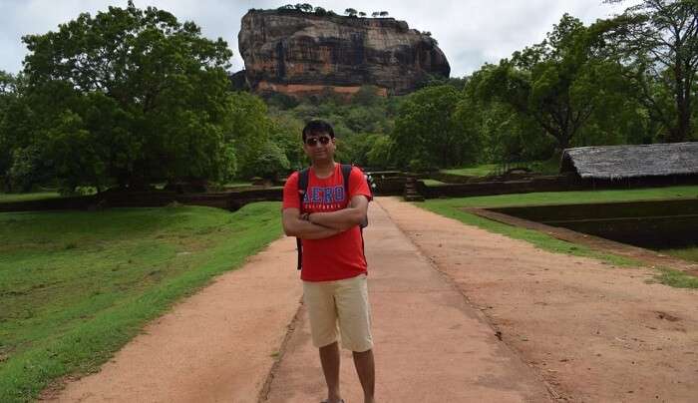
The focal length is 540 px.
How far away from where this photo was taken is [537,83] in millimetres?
30438

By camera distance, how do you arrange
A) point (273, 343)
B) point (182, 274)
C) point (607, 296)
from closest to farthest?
point (273, 343) → point (607, 296) → point (182, 274)

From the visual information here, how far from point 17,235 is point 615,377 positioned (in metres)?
18.6

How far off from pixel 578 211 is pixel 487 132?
35278mm

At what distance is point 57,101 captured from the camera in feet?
66.2

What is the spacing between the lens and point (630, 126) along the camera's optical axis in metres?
35.9

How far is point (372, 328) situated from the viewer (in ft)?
14.6

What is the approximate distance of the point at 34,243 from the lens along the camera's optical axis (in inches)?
637

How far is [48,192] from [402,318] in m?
35.9

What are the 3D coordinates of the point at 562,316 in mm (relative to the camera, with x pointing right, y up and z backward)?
(1924, -1036, -4855)

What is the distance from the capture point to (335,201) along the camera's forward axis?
2.87m

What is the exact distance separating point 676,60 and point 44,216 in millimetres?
28433

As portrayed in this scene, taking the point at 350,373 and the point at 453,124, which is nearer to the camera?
the point at 350,373

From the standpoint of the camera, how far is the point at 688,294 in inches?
227

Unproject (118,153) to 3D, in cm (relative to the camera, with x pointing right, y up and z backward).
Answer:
(-854, 179, -1997)

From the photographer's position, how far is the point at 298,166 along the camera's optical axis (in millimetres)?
42625

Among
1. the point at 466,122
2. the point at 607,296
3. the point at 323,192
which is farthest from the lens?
the point at 466,122

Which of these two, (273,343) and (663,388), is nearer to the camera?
(663,388)

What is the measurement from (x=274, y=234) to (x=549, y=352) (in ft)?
30.6

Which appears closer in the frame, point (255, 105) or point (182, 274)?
point (182, 274)

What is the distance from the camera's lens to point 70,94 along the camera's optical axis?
20.0m

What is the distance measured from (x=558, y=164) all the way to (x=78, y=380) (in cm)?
3448

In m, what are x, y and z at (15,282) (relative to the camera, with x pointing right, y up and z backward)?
(-6.44, -1.57, -10.41)
